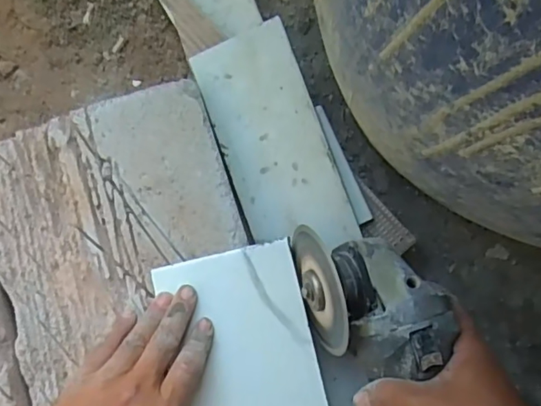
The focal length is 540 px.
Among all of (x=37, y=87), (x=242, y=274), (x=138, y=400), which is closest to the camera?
(x=138, y=400)

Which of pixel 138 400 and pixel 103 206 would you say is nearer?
pixel 138 400

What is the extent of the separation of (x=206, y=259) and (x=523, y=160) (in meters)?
0.245

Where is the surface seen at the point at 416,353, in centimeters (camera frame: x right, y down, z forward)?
(9.7, 10.0, 36.2)

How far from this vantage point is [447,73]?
0.258 m

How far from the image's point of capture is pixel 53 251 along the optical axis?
0.440 meters

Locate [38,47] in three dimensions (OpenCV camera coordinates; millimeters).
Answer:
(-235, -158, 551)

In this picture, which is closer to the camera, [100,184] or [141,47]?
[100,184]

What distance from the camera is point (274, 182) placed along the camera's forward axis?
0.469 metres

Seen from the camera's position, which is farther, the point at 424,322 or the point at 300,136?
the point at 300,136

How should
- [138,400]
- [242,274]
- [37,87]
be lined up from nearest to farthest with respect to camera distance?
[138,400] → [242,274] → [37,87]

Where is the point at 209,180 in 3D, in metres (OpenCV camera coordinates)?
(-0.050, -0.018, 0.444)

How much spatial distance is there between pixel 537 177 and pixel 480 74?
0.066 metres

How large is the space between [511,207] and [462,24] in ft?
0.427

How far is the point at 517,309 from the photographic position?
1.604 feet

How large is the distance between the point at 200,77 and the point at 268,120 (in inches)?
2.97

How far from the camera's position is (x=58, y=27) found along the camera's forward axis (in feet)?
1.822

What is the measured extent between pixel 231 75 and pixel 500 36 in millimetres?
298

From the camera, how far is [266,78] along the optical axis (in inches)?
18.59

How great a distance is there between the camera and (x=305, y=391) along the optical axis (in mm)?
406

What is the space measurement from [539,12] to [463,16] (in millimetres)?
38

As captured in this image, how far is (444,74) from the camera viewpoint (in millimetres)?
261

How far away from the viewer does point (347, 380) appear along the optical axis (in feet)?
1.471
